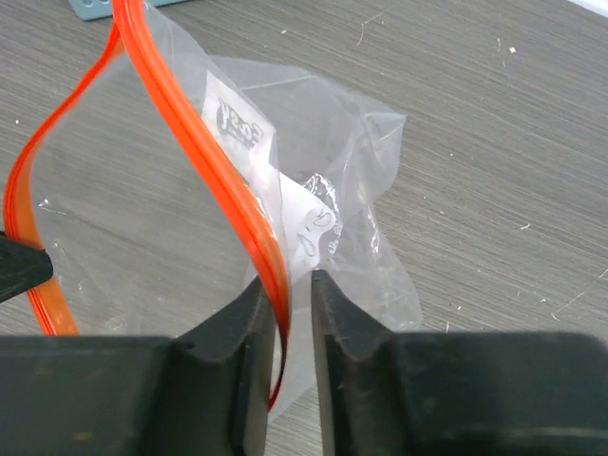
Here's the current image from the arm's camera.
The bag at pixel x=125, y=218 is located 228 millimetres from the end effector's fingertips.
